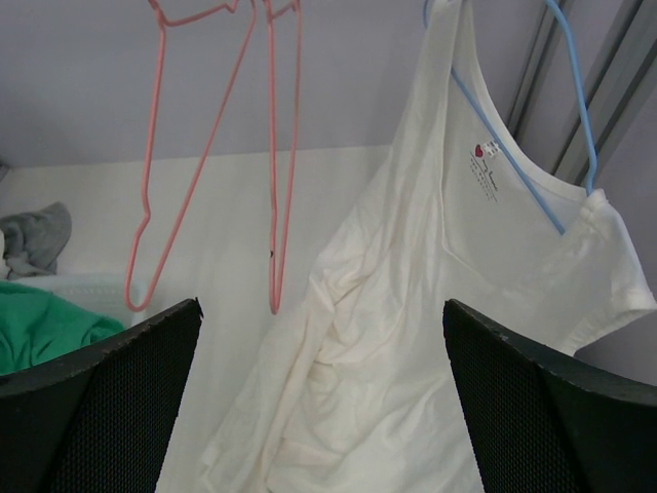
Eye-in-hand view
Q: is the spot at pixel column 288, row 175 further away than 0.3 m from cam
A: yes
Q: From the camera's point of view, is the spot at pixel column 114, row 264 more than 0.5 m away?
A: yes
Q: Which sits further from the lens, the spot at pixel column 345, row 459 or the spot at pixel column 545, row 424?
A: the spot at pixel column 345, row 459
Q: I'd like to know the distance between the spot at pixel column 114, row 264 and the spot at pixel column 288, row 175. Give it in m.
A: roughly 0.356 m
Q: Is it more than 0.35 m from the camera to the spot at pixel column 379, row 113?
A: yes
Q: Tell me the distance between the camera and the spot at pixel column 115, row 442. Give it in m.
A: roughly 0.092 m
